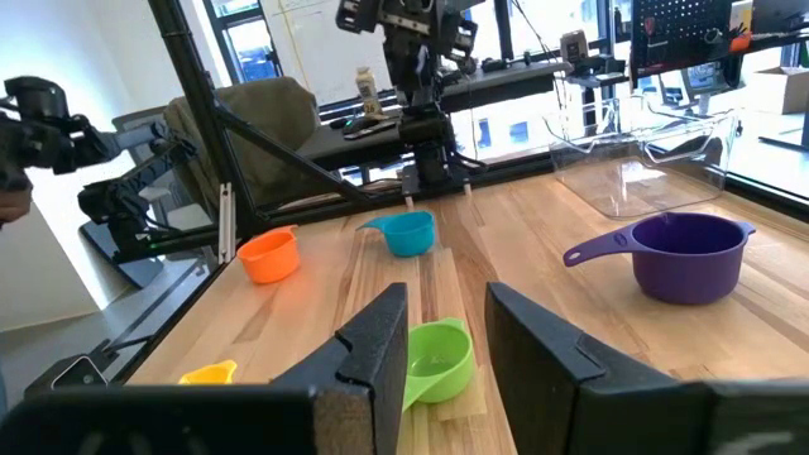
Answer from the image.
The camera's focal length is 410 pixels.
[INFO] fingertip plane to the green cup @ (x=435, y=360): 0.189 m
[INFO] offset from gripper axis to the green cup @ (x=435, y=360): 0.008 m to the right / 0.170 m down
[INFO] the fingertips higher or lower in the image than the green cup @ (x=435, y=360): higher
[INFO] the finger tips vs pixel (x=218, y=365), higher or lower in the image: higher
